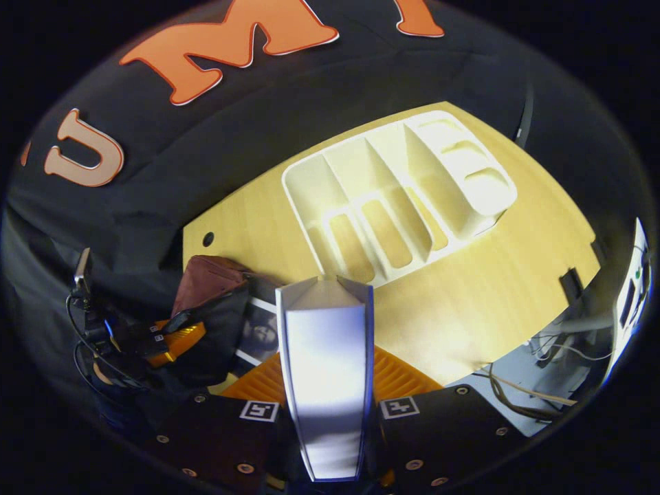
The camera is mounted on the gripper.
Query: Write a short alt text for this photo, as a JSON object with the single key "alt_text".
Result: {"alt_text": "Fisheye wrist-camera view of a gripper above a light wooden table, with a cream compartment tray and a black cloth backdrop with large orange letters"}
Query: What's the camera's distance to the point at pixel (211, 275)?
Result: Looks like 44.5 cm.
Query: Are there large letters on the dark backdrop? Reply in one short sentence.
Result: Yes, there are large letters on the dark backdrop.
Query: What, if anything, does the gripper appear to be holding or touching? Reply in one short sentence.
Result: The gripper appears to be holding a pale, silvery-white boxy object with angled sides.
